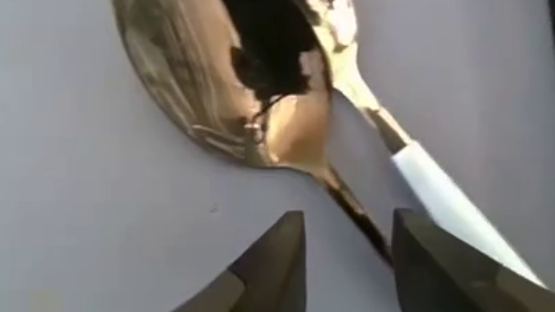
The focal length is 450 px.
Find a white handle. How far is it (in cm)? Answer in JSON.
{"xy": [451, 208], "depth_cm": 11.2}
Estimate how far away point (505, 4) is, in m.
0.126
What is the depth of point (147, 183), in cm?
11.4
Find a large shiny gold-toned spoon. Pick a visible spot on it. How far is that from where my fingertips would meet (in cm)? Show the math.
Where the fingertips would meet: pixel (340, 240), depth ≈ 10.9 cm
Large shiny gold-toned spoon: pixel (217, 32), depth ≈ 9.9 cm
Forward = object depth - fingertip depth = 9.9 - 10.9 = -1.0 cm
Right of the fingertips ≈ -2.8 cm
Down from the fingertips ≈ -4.7 cm
Distance = √(forward² + right² + down²) = √((-1.0)² + (-2.8)² + (-4.7)²) = 5.6 cm
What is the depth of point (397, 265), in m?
0.097
